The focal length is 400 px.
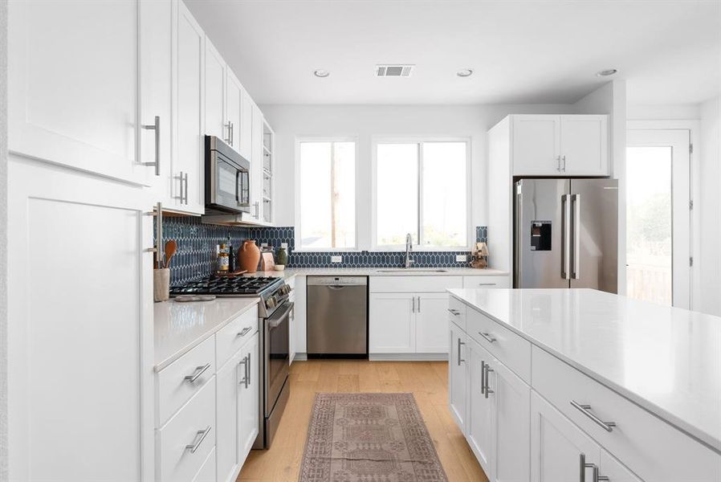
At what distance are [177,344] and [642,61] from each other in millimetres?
4050

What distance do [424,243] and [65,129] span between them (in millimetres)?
4026

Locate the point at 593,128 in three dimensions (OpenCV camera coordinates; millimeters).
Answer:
(2245, -1086, 3816)

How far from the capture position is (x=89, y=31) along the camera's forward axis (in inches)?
31.1

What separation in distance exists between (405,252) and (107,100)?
3782mm

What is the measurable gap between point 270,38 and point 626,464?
3.05m

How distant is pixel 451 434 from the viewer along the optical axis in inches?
96.3

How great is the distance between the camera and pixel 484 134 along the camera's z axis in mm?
4434

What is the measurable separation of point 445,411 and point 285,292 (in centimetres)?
139

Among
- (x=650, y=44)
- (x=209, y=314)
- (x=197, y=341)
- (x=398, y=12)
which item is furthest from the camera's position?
(x=650, y=44)

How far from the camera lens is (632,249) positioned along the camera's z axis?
14.4 feet

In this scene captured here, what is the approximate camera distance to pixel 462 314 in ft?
7.22

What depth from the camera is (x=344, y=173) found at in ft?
14.8

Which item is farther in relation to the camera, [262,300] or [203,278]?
[203,278]

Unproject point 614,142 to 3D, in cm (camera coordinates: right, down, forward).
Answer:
(242, -94, 378)

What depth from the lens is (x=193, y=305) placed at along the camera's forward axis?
1.97 m

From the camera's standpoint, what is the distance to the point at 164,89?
5.27 feet

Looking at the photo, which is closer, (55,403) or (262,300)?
(55,403)

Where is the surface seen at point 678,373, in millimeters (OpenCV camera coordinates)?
(760, 317, 947)

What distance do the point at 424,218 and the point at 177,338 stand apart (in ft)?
11.5

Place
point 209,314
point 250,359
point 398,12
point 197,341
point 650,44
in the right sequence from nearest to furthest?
point 197,341, point 209,314, point 250,359, point 398,12, point 650,44

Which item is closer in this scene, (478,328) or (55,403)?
(55,403)

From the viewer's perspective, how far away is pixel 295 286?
3906 millimetres
